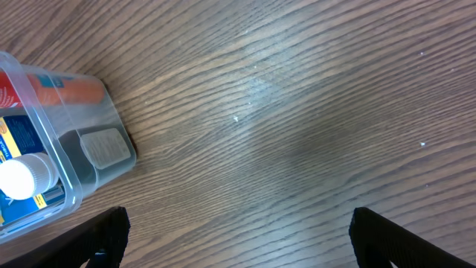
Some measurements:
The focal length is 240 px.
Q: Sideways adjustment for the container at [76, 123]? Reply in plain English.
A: My estimate is 14.0 cm to the left.
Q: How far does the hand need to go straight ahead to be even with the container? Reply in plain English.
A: Still 12.1 cm.
